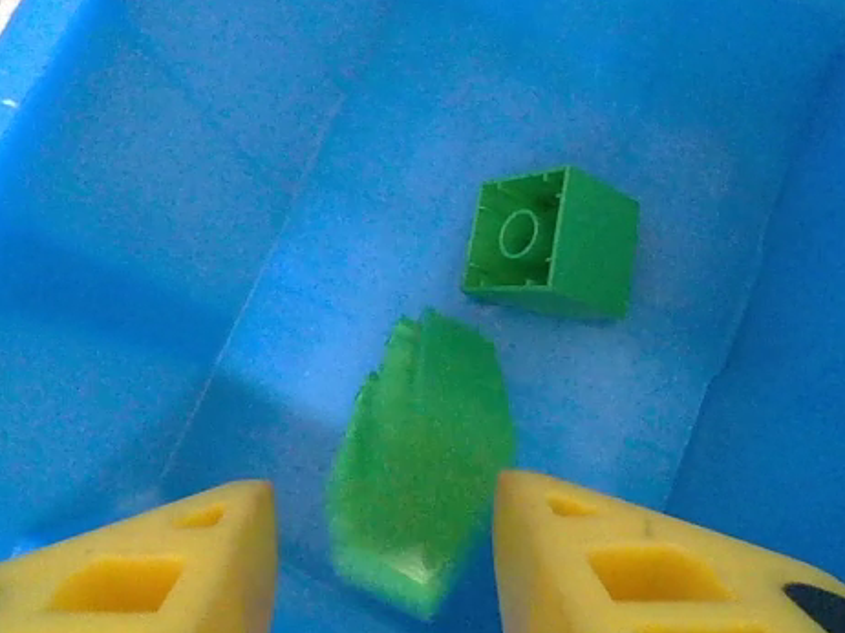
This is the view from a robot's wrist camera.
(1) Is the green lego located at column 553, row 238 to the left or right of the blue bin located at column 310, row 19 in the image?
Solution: Right.
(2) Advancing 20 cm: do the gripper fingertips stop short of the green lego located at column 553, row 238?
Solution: Nope.
